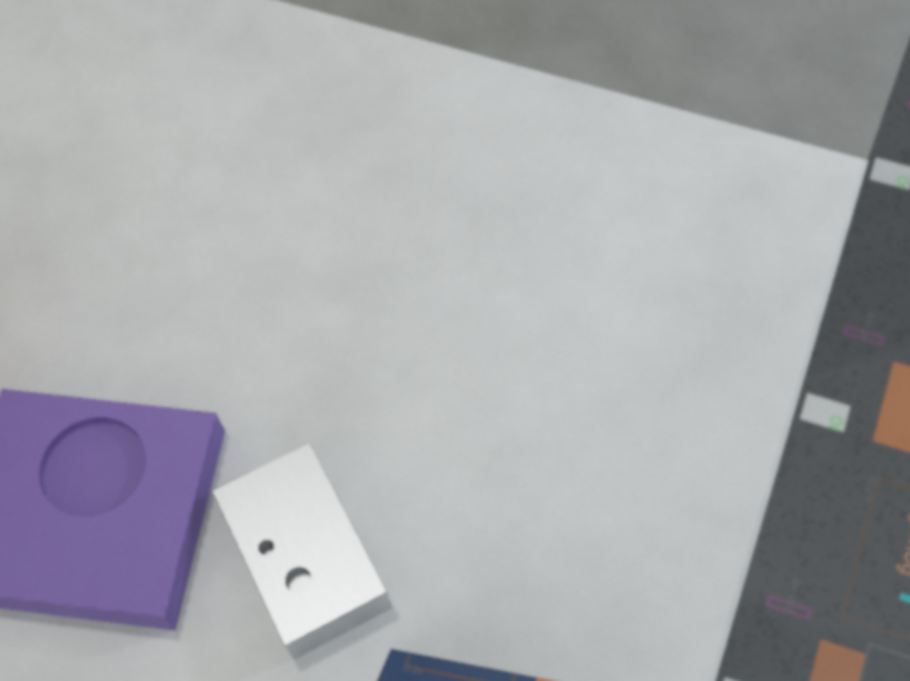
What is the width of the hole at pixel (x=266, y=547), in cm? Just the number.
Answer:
0.7
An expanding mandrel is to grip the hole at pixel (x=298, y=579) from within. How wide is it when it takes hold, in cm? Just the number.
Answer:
1.0
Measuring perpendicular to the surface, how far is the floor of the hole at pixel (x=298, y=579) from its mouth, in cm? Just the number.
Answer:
0.8
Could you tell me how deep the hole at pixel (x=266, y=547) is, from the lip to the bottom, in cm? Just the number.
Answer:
0.9
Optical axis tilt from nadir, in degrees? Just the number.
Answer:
28
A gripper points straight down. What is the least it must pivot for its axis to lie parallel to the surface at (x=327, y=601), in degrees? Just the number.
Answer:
90
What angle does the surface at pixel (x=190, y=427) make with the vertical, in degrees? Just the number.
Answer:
90
